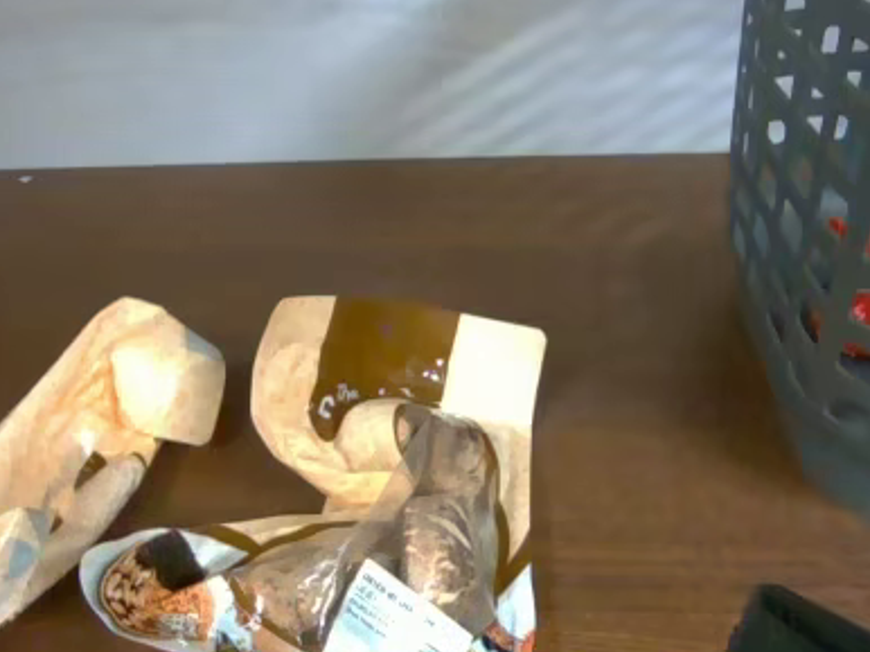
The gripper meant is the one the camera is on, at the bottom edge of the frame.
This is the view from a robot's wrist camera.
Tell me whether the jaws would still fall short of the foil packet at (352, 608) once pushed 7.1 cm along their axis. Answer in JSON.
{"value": true}
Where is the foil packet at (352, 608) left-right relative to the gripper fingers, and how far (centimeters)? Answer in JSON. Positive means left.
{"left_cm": 0.5}
